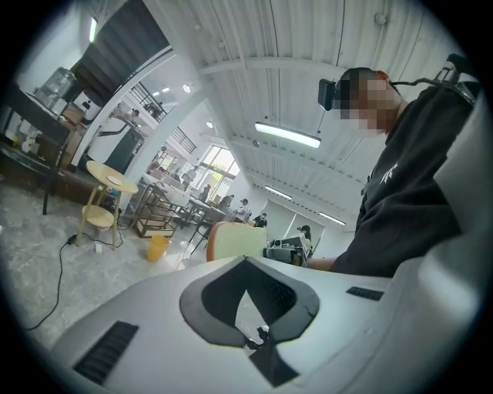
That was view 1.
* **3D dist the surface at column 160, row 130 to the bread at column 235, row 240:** 1.98 m
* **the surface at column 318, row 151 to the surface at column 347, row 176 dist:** 0.90 m
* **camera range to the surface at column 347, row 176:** 2.02 m
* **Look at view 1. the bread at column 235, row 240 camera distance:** 0.19 m
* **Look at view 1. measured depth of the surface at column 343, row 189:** 2.45 m
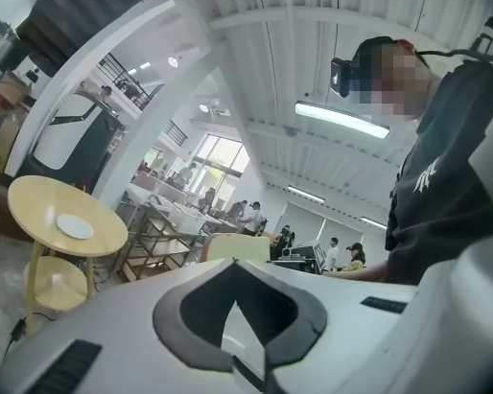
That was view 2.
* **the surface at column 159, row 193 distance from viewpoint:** 1.56 m
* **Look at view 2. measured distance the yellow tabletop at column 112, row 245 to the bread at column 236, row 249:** 0.53 m
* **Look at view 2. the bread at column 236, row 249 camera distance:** 0.21 m
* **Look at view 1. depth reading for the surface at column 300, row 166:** 2.71 m
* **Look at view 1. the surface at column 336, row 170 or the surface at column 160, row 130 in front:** The surface at column 160, row 130
